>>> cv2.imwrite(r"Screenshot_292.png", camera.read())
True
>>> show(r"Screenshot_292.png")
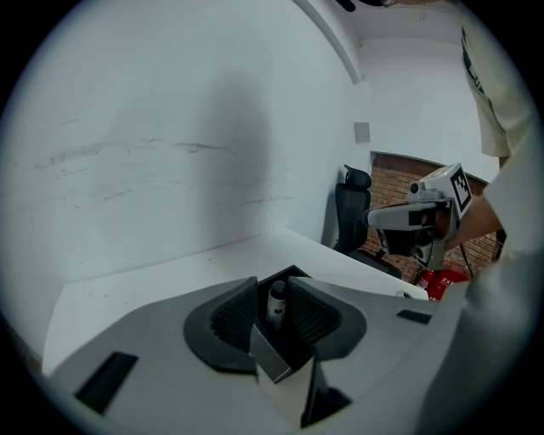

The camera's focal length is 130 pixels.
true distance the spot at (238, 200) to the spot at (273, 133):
0.258 m
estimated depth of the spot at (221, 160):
0.309 m
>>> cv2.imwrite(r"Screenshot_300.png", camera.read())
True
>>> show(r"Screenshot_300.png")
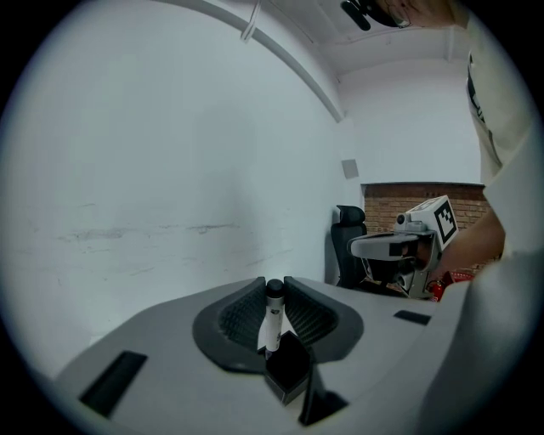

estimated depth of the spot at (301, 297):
0.081 m
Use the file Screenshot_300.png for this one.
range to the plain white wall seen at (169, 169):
0.263 m
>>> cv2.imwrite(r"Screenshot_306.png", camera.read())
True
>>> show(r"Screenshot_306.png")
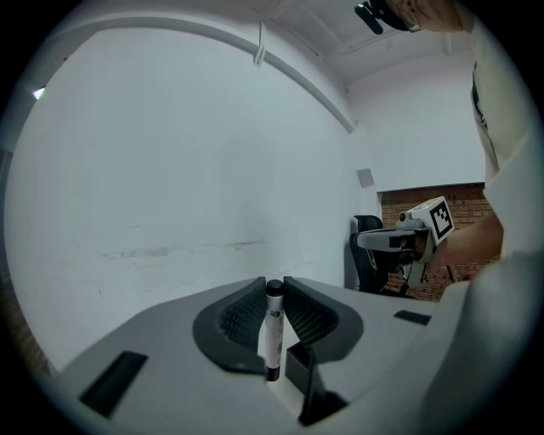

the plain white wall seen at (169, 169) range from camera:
0.285 m
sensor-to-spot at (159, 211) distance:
0.271 m
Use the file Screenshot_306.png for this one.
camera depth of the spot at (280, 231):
0.513 m
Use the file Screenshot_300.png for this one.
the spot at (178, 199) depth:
0.287 m
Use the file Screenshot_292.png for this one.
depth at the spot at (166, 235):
0.257 m
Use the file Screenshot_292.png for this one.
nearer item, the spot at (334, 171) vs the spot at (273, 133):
the spot at (273, 133)
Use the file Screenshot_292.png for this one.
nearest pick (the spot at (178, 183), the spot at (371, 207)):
the spot at (178, 183)
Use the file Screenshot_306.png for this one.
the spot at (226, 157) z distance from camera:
0.387 m
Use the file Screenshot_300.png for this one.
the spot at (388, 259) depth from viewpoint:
0.142 m
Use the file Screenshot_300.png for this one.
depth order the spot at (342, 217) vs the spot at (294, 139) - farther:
the spot at (342, 217)
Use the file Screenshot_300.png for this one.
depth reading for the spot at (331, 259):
1.024 m
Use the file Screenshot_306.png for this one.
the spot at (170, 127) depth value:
0.275 m
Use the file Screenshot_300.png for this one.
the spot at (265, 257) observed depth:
0.503 m
